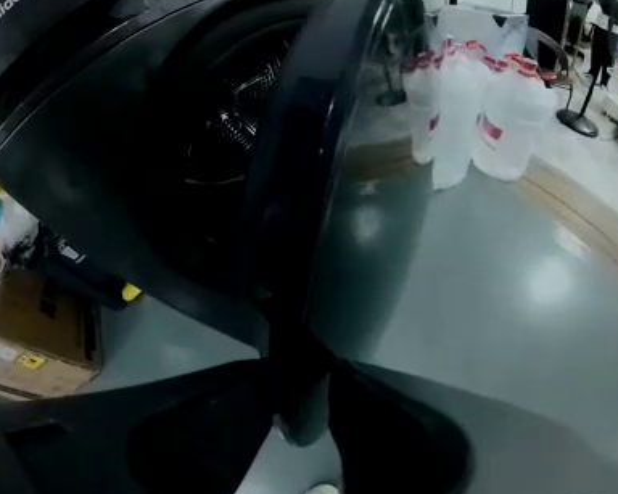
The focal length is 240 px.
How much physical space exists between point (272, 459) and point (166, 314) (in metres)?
0.637

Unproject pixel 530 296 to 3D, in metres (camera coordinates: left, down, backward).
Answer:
(-0.723, 0.166, -0.626)

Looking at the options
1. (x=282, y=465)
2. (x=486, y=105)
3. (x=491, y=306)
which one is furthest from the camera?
(x=486, y=105)

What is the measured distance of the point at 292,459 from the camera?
513 millimetres

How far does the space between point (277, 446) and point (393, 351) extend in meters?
0.405

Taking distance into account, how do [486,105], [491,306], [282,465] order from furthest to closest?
[486,105]
[491,306]
[282,465]

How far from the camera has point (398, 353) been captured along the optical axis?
623 mm

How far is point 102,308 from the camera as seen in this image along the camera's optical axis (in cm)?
89.6

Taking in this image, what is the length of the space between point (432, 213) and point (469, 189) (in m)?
0.245

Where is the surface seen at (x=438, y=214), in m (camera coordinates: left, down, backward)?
(-0.479, -0.118, -0.833)

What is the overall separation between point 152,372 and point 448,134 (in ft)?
4.289

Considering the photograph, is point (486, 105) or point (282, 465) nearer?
point (282, 465)

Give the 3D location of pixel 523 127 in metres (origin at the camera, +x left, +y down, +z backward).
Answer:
(-0.848, -0.466, -0.713)

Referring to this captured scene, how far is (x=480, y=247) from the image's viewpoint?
0.743 meters

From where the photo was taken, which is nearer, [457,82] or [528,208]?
[457,82]

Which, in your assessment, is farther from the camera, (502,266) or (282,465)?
(502,266)

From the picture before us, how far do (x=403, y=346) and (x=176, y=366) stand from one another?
2.423ft

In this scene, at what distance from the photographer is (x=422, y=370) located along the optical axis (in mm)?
591

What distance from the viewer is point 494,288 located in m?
0.663

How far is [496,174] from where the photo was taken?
925 mm

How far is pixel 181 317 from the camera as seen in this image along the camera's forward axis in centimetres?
83.6

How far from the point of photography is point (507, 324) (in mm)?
602

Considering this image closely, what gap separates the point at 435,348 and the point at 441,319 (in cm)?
8.8
